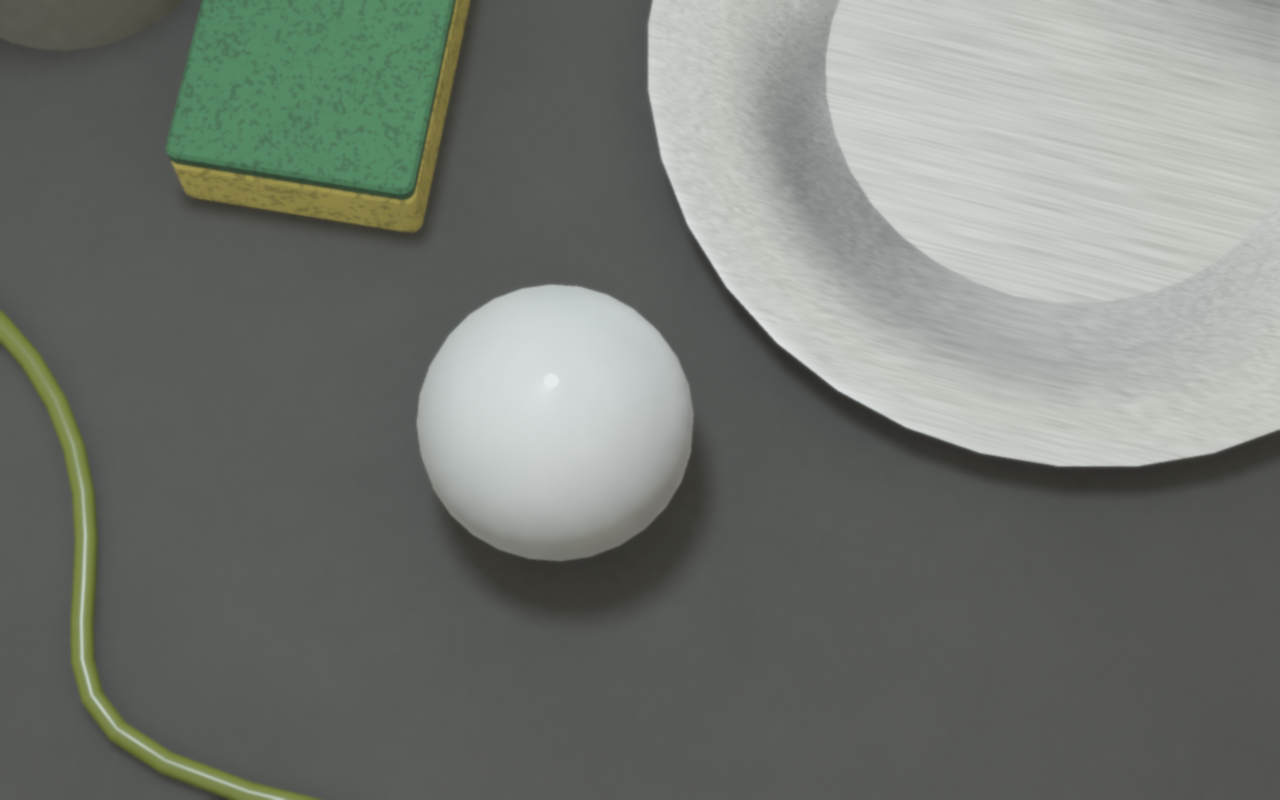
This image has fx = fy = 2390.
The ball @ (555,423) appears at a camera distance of 546 mm.
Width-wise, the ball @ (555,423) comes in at 65 mm.
